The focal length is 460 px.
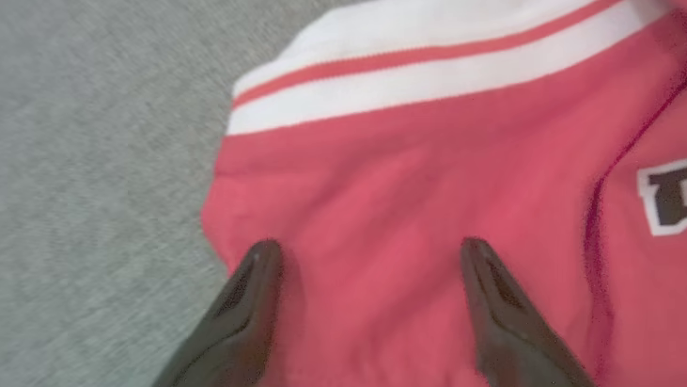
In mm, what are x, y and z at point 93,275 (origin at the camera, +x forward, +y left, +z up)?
(126, 67, -22)

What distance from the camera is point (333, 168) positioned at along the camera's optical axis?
0.106 metres

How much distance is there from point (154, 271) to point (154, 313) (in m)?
0.011

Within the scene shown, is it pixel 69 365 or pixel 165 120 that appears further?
pixel 165 120

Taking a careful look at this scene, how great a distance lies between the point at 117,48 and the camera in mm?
149

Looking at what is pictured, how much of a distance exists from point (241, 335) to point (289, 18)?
107 millimetres

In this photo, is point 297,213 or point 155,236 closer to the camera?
point 297,213

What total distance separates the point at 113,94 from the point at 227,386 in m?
0.106

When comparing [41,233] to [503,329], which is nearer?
[503,329]

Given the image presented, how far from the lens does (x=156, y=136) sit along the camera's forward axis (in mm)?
139

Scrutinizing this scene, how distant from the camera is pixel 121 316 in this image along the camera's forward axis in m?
0.122

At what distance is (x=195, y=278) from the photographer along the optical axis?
125 millimetres

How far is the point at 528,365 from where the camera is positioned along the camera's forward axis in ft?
0.243

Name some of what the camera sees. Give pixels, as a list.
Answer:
- red fabric (425, 168)

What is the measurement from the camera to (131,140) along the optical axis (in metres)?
0.139

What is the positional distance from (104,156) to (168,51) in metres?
0.039

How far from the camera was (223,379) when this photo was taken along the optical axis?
0.240 feet

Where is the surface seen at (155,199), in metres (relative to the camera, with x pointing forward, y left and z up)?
(0.132, 0.053, -0.002)
